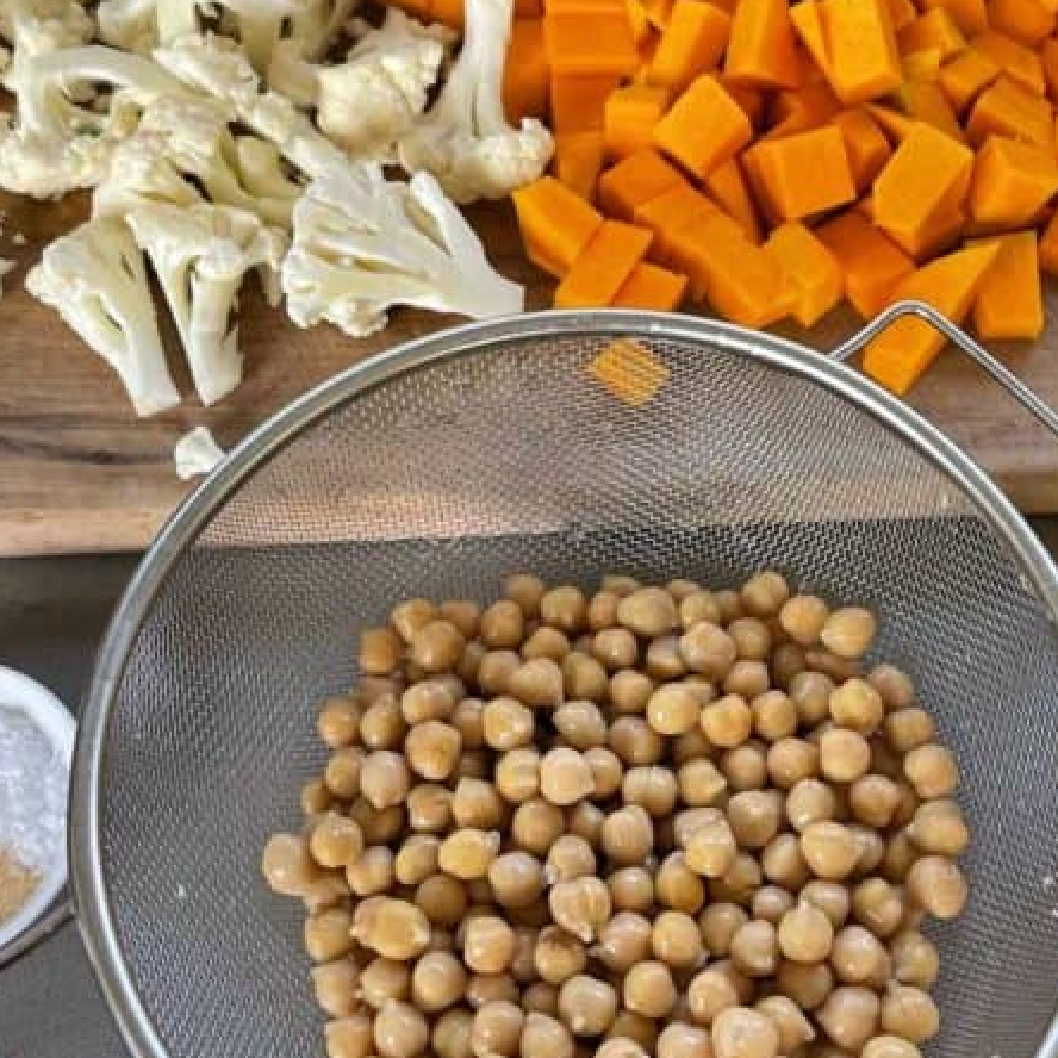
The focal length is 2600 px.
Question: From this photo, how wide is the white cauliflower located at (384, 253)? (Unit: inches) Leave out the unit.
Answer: 1.5

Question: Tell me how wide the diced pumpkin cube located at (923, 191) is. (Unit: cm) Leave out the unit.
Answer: 2.3

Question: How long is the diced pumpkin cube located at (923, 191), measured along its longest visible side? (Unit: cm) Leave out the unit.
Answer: 3.2

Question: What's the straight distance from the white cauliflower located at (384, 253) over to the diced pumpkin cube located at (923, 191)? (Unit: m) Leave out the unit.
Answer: 0.137

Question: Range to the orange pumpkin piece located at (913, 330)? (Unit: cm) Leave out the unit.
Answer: 64.6

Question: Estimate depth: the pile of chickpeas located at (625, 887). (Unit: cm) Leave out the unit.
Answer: 57.4

